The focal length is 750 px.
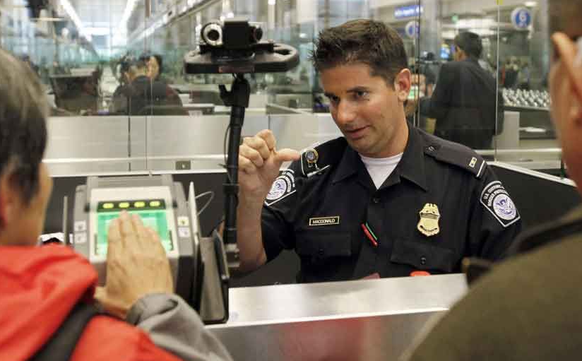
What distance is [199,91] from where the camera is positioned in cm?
561

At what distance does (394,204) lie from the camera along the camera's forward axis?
2.00 m

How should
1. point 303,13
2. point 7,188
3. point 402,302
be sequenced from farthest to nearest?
point 303,13, point 402,302, point 7,188

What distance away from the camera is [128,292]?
3.15 feet

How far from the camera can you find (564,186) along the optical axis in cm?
349

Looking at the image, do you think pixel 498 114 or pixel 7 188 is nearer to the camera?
pixel 7 188

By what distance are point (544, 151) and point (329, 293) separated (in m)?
3.66

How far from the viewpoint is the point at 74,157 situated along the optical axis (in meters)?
5.15

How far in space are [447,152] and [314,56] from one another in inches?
17.7

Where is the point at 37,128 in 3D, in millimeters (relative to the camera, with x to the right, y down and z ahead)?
(-288, -60, 863)

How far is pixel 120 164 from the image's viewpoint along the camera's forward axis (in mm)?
5249

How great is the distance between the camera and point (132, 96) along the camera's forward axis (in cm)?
533

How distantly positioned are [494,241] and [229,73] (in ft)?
2.86

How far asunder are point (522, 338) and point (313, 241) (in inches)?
58.3

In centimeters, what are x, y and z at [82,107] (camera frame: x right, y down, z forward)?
(-144, -51, 525)

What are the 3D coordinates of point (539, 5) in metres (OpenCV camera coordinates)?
(1.70, -1.20, 5.06)

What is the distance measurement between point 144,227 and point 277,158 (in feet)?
2.40

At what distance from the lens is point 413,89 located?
569 centimetres

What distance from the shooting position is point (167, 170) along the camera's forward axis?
16.6 feet

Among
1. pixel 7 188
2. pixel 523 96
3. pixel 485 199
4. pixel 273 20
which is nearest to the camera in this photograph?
pixel 7 188

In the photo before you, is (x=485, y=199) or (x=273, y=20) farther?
(x=273, y=20)

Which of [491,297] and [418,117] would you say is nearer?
[491,297]

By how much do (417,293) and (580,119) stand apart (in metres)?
0.71
